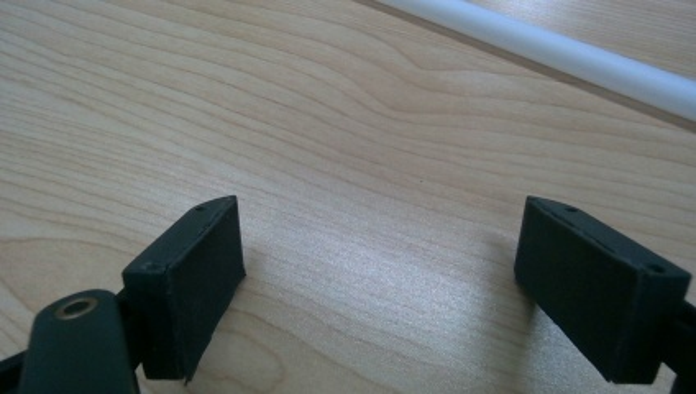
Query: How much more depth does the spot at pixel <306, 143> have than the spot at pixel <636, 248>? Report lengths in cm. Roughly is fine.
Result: About 6cm.
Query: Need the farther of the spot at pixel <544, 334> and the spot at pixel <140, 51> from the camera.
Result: The spot at pixel <140, 51>.
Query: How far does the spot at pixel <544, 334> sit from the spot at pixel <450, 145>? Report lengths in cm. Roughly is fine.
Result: About 6cm.
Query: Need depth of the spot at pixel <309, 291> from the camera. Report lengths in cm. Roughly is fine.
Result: About 10cm.
